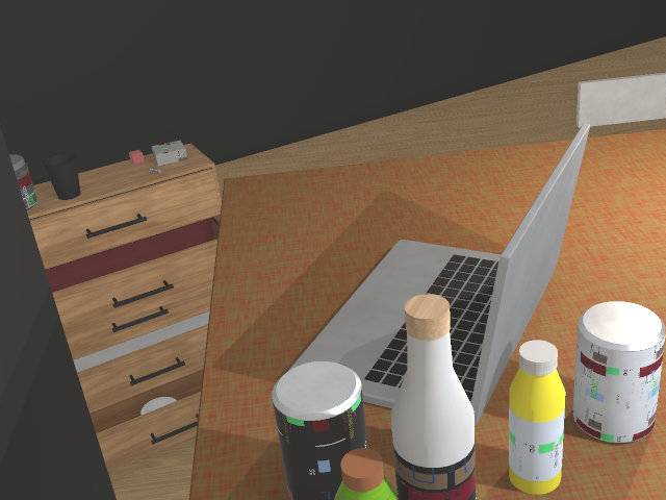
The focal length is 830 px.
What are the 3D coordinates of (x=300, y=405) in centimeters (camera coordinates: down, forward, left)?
(12.4, 66.4, 2.6)

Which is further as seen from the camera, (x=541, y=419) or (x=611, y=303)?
(x=611, y=303)

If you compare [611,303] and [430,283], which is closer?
[611,303]

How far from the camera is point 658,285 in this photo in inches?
37.61

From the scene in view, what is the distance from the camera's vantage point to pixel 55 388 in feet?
4.583

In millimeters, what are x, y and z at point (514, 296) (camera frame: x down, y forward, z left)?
(43, 758, -167)

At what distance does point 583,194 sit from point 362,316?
0.430m

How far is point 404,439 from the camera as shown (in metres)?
0.582

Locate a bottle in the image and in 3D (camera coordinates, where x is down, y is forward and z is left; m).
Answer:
[432, 411], at (0.111, 0.567, -0.068)

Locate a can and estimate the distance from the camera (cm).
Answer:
(317, 426), 65.7 cm

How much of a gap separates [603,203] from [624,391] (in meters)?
0.492

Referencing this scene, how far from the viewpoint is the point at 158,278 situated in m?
1.996

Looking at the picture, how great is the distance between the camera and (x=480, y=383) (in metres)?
0.746

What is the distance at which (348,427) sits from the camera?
669mm

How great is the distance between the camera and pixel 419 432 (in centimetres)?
57.2

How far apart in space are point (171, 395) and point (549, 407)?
71.25 inches

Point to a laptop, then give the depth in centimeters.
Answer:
(467,290), 96.5 centimeters

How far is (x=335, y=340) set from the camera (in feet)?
2.972

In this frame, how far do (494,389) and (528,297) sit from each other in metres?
0.101

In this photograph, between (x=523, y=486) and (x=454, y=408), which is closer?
(x=454, y=408)
